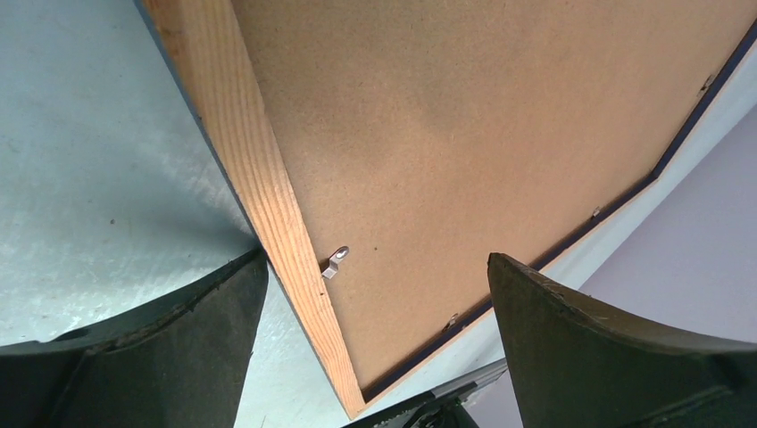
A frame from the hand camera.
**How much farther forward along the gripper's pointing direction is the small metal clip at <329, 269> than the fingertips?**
Around 0.011 m.

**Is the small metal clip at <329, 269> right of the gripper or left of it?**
Left.

